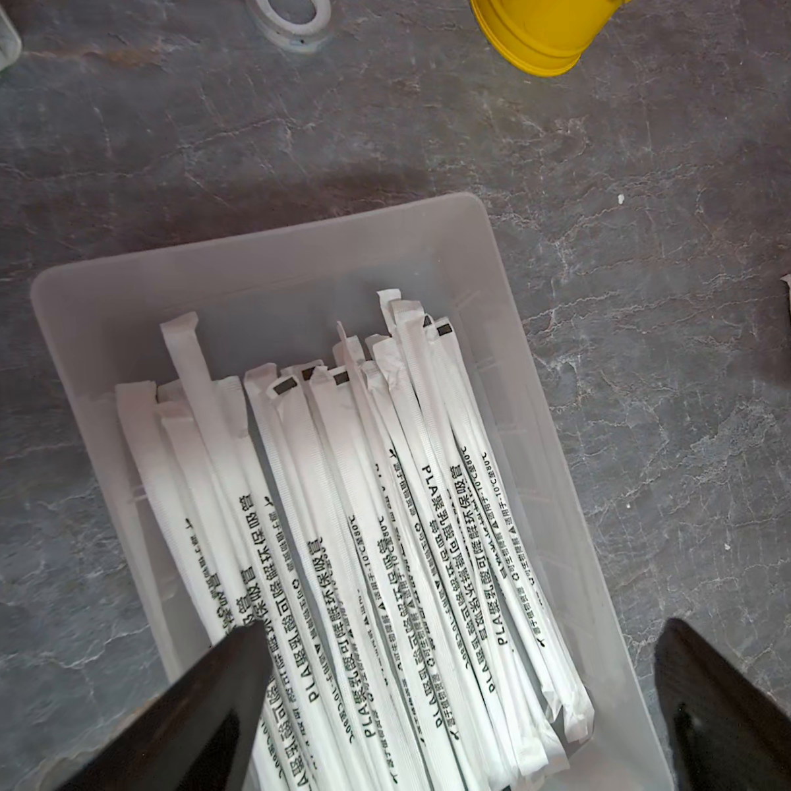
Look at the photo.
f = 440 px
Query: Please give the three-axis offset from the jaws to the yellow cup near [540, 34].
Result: 5.2 centimeters to the right, 15.0 centimeters up, 28.1 centimeters forward
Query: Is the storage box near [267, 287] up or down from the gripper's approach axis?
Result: up
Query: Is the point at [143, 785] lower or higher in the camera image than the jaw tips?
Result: lower
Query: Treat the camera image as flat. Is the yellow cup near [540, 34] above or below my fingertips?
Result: above
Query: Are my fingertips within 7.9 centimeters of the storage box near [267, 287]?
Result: no
